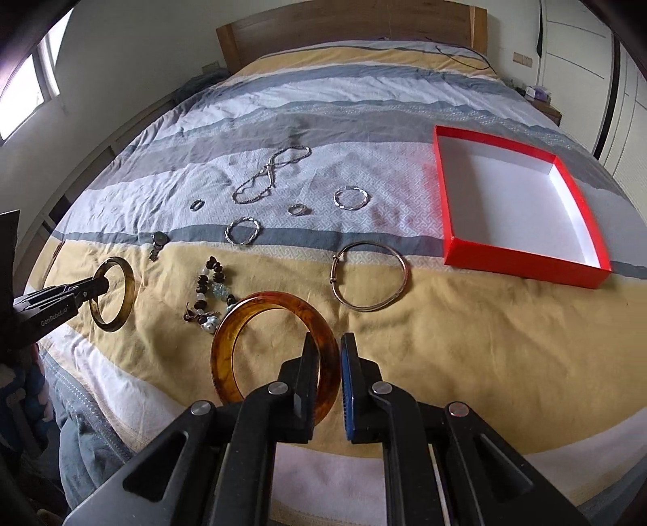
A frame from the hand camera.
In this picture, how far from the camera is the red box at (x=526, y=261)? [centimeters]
16.3 cm
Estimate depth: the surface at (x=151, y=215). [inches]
12.9 in
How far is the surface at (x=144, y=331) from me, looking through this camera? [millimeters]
205 mm
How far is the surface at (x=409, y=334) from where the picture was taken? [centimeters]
18.0 cm
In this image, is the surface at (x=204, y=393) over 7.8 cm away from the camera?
yes
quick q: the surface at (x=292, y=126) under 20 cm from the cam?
no
